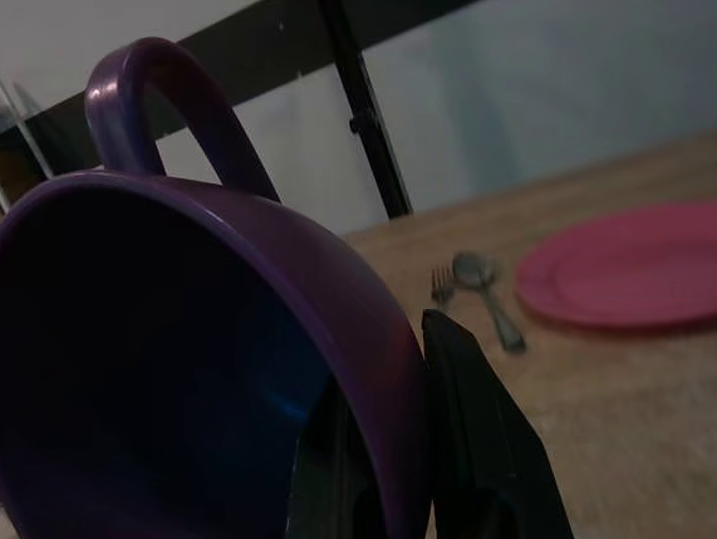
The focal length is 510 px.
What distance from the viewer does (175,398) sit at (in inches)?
4.87

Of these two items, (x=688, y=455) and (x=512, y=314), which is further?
(x=512, y=314)

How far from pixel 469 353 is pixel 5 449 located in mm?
88

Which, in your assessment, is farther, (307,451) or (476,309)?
(476,309)

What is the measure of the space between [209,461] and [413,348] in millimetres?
71

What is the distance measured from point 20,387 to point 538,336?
0.315 m

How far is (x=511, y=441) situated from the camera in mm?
69

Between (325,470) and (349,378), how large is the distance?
0.013 metres

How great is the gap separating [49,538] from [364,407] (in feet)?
0.245

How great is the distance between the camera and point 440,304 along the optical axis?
0.453 m

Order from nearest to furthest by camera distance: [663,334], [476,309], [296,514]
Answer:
[296,514], [663,334], [476,309]

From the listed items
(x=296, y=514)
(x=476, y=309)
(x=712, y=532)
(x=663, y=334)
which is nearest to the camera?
(x=296, y=514)

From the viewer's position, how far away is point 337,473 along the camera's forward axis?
6.4 centimetres

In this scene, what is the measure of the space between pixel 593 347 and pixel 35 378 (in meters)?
0.299

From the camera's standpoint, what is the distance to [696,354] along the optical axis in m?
0.273

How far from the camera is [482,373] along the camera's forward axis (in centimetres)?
8.0

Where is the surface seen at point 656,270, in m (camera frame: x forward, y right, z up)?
(0.362, 0.208, -0.001)

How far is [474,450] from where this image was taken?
6.7cm

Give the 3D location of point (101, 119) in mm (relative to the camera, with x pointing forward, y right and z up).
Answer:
(79, -41, 24)

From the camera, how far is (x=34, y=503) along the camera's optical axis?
0.096m

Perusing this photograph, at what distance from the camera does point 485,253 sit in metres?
0.527

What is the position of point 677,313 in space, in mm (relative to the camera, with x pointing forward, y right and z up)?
(309, 190, -26)
